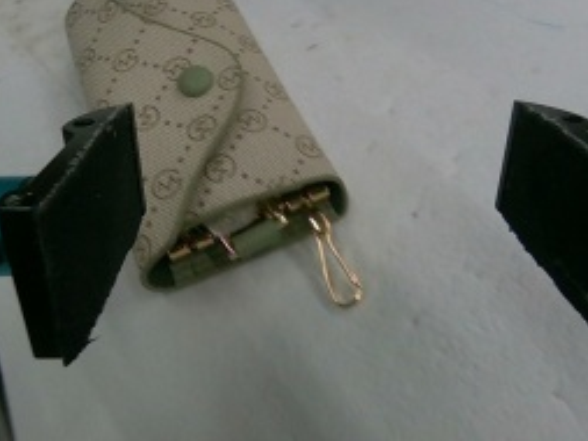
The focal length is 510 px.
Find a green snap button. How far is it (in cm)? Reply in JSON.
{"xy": [196, 75], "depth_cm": 14.2}
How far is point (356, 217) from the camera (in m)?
0.155
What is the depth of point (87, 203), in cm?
8.3
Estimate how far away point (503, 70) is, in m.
0.190
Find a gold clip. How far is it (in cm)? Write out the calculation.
Location: (317, 219)
Edges: (310, 218), (352, 303)
Size in pixels = √((352 − 310)² + (303 − 218)²) = 95 px
True size ≈ 2.7 cm
Depth = focal length × true size ÷ size in pixels = 510 × 2.7 ÷ 95 = 14.5 cm
